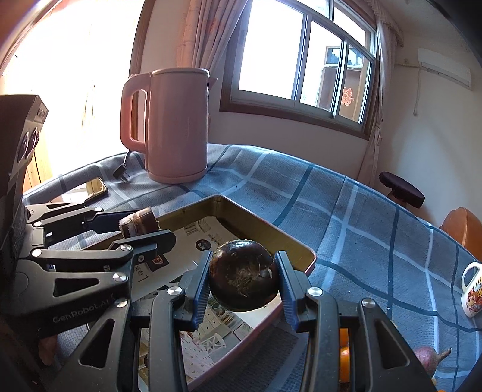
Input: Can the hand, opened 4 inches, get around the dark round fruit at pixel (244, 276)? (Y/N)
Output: Y
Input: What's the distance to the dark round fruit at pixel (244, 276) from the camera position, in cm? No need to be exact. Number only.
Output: 9
